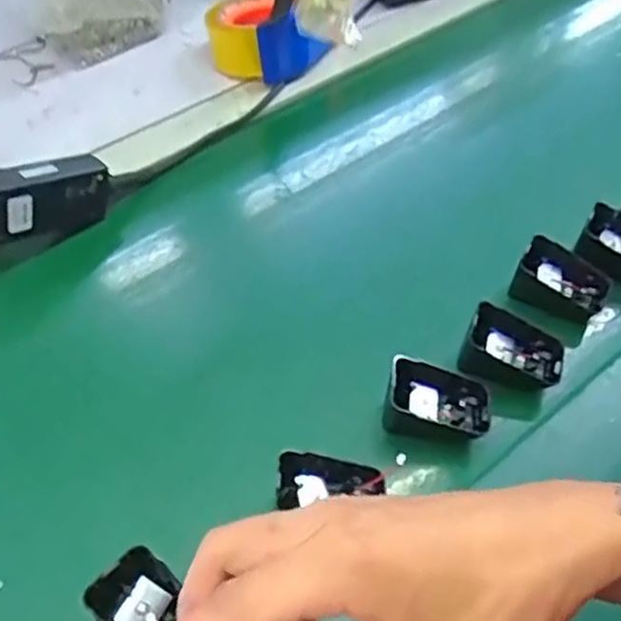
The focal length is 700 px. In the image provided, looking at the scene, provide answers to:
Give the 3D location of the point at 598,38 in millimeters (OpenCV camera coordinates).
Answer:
(440, -416, 1120)

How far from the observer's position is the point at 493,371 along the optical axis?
0.50 meters

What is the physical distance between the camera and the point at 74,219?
578 mm

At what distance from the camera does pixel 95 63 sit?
2.500 ft

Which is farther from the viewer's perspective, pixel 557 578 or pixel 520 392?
pixel 520 392

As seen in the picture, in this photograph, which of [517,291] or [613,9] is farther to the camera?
[613,9]

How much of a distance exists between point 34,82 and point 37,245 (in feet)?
0.87

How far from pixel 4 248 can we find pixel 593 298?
464 mm

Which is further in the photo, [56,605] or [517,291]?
[56,605]

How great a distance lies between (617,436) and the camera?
472mm

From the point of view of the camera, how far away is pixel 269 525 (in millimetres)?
254

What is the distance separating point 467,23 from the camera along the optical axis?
0.89m

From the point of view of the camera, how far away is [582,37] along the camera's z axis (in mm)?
1032

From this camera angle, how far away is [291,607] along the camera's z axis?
22.2cm

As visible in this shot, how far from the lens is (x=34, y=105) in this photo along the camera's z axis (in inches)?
28.12

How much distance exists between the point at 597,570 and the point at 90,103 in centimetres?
66.0

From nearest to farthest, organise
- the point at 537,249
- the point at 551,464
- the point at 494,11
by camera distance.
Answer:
the point at 551,464 → the point at 537,249 → the point at 494,11

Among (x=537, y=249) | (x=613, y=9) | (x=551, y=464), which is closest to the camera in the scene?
(x=551, y=464)

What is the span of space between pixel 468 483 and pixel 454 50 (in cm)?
60.1

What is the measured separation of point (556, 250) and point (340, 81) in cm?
37.7

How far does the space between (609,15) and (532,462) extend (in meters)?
0.82

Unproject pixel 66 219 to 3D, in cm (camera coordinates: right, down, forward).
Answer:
(-20.3, -7.6, 57.3)

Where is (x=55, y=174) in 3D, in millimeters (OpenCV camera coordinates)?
(-205, -109, 553)
